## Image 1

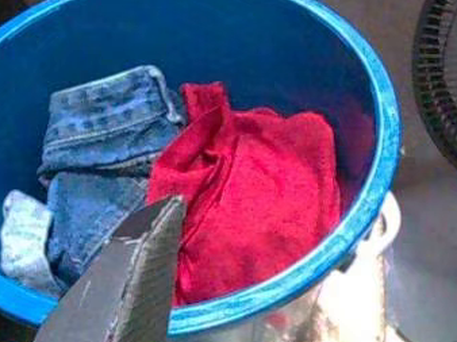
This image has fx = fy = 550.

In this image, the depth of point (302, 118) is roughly 48 cm.
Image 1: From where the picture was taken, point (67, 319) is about 8 cm away.
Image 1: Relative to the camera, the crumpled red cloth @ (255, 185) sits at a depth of 48 cm.
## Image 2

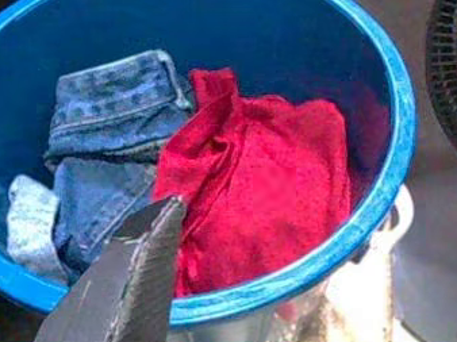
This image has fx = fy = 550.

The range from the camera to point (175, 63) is 52 cm.
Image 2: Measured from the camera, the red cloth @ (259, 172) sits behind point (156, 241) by 37 cm.
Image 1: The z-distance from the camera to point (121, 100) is 47 cm.
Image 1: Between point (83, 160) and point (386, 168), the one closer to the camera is point (386, 168).
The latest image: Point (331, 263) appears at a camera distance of 28 cm.
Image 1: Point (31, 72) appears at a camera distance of 45 cm.
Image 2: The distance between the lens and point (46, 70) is 45 cm.
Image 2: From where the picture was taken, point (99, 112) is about 46 cm away.
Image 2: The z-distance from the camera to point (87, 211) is 46 cm.
